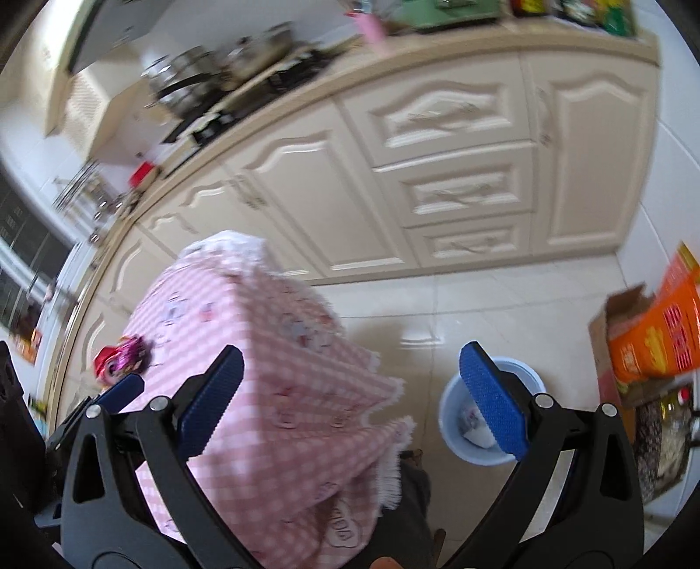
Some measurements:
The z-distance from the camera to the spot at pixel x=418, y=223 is 0.783 meters.
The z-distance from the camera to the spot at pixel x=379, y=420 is 0.809 meters.
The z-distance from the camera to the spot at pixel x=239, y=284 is 0.334 meters.
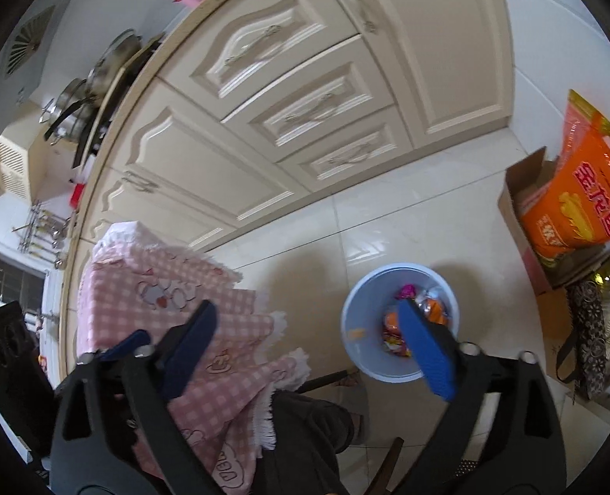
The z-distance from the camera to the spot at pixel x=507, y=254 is 0.531 meters.
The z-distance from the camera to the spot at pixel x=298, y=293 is 0.920 meters.
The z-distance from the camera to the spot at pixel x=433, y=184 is 0.724 meters.
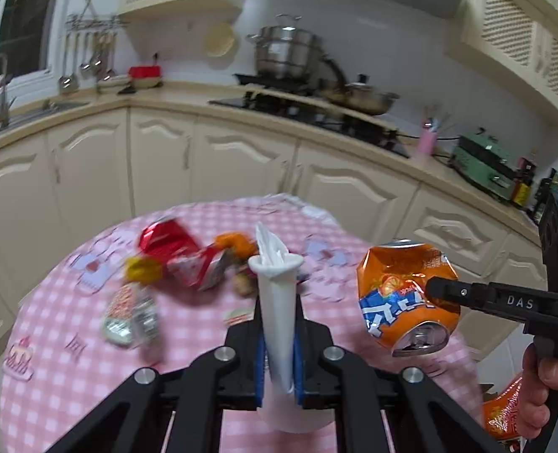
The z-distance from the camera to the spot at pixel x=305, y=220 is 0.456 meters.
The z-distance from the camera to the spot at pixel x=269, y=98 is 0.942 meters.
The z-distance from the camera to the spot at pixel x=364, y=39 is 0.981 meters.
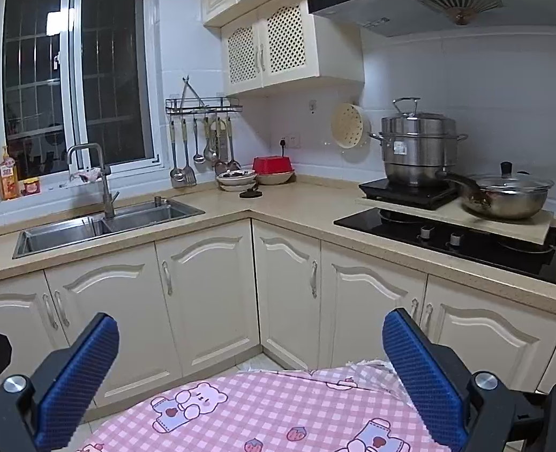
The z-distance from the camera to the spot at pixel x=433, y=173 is 1.005 meters.
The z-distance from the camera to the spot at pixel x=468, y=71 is 1.040 meters.
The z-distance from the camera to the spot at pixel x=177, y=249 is 1.234 meters.
